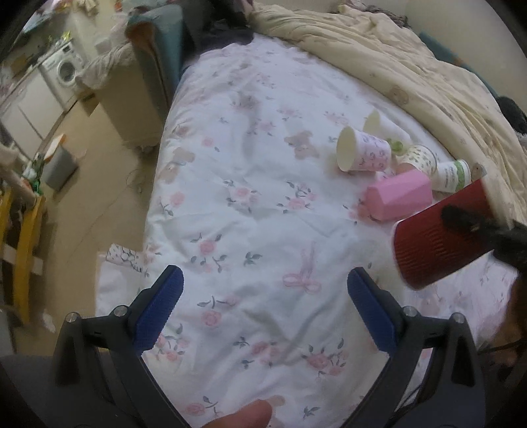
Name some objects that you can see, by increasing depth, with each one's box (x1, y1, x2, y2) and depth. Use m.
pink cup: [365, 169, 433, 221]; 0.228 m
patterned paper cup: [337, 127, 391, 172]; 0.248 m
patterned paper cup: [396, 145, 437, 177]; 0.254 m
patterned paper cup: [363, 109, 413, 156]; 0.290 m

